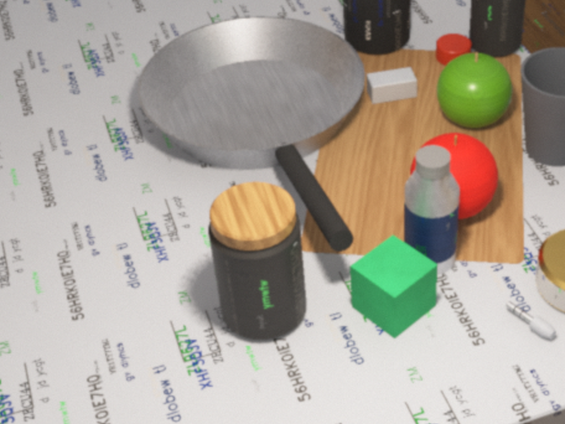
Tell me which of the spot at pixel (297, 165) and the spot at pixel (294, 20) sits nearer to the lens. The spot at pixel (297, 165).
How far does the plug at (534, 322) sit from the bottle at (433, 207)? 5.2 inches.
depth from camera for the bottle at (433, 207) 35.5 inches.
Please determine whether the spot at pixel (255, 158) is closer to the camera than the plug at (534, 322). No.
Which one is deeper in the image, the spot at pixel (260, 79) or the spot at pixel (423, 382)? The spot at pixel (260, 79).
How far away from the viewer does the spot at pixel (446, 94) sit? 42.4 inches.
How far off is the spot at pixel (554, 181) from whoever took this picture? 41.0 inches.
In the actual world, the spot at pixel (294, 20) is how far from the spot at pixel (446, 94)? 8.7 inches.
